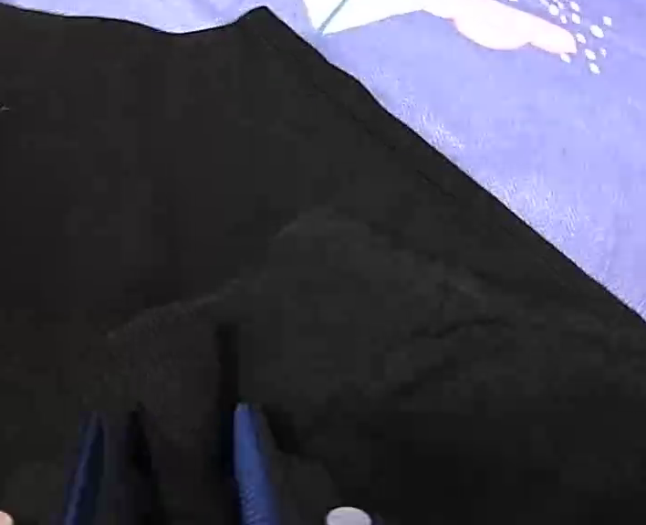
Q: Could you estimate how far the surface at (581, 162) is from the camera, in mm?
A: 224
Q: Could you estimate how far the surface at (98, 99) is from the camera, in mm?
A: 197
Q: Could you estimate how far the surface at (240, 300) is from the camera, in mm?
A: 156
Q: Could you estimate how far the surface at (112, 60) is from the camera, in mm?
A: 208
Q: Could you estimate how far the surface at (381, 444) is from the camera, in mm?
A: 138
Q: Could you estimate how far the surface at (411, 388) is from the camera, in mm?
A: 144
